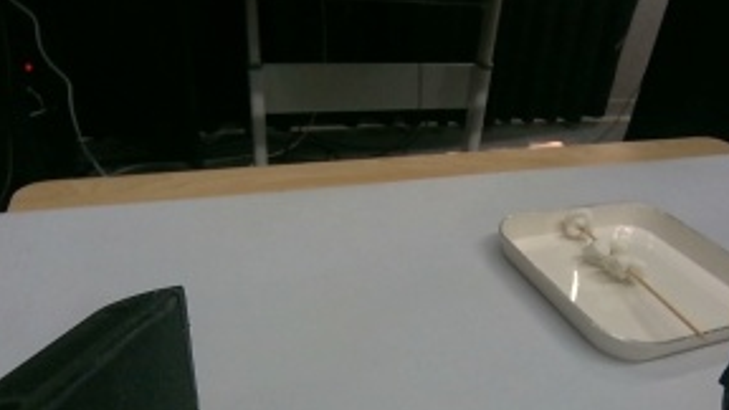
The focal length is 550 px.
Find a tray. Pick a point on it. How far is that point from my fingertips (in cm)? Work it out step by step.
Where the fingertips would meet: at (454, 325), depth ≈ 11.4 cm
Tray: at (712, 335), depth ≈ 31.1 cm
Forward = object depth − fingertip depth = 31.1 − 11.4 = 19.7 cm
Right of the fingertips ≈ 16.4 cm
Down from the fingertips ≈ 1.9 cm
Distance = √(forward² + right² + down²) = √(19.7² + 16.4² + 1.9²) = 25.7 cm
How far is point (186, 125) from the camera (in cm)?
161.5
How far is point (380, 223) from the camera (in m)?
0.412
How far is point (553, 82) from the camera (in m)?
2.449
